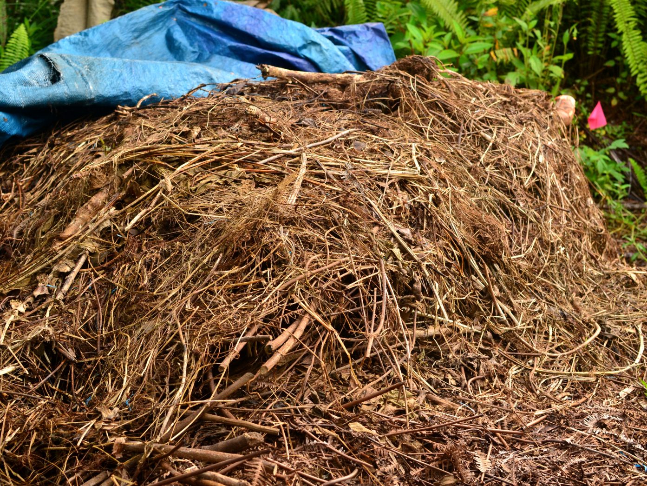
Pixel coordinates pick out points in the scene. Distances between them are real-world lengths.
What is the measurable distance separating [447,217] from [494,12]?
98.0 inches

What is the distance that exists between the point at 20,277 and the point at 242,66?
6.18 ft

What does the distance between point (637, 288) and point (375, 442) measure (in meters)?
2.15

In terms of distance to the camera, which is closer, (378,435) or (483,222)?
(378,435)

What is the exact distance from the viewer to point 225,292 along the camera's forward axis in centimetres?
193

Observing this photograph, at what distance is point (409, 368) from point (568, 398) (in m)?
0.68

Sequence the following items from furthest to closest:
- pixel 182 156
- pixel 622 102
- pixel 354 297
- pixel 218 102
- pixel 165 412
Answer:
pixel 622 102
pixel 218 102
pixel 182 156
pixel 354 297
pixel 165 412

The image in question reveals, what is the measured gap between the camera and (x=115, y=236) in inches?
88.8

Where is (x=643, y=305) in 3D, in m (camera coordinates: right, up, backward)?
(1.59, -0.31, -2.99)

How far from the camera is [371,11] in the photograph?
456 cm

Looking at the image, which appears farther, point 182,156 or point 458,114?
point 458,114

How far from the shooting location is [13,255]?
2415mm

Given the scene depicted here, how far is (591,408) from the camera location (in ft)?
7.08

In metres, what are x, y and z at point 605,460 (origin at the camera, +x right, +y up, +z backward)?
(0.88, -0.68, -1.87)

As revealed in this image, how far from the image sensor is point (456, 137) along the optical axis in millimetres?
3031

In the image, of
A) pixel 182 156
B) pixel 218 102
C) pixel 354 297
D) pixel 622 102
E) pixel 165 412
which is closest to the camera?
pixel 165 412

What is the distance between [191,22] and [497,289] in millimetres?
2418

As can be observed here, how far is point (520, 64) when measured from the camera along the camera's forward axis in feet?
13.8

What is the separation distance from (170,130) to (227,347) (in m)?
1.15

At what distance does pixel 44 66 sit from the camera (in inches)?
117

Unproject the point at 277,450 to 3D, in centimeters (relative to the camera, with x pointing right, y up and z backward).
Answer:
(-12, -57, -165)

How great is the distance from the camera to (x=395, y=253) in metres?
2.14
